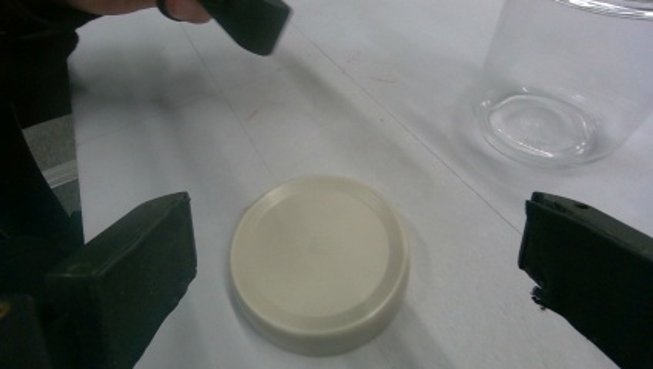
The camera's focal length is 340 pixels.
Please report the distance between the lens and the surface at (576, 212). Use millimetres. Use a full sentence.
From the lens, the surface at (576, 212) is about 71 millimetres away.

From where this photo was taken, how far away is the jar at (567, 85), in millimetres? Use a full sentence.
The jar at (567, 85) is at a depth of 239 millimetres.

If I drew a straight line from the jar at (567, 85) to the lid at (319, 262), how long would it be, in millimetres? Use a full sentence.
The straight-line distance between the jar at (567, 85) and the lid at (319, 262) is 226 millimetres.

Please determine how far apart the surface at (576, 212) and the surface at (461, 157) are. Use millimetres. Use a full sentence.
Measured in 3D, the distance from the surface at (576, 212) to the surface at (461, 157) is 137 millimetres.

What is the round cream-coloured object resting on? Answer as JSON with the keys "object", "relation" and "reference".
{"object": "round cream-coloured object", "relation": "on", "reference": "white surface"}

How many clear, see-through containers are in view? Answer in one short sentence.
There is one clear container in view.

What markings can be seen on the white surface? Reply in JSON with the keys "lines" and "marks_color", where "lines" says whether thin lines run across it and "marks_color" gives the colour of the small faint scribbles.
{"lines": true, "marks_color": "red"}

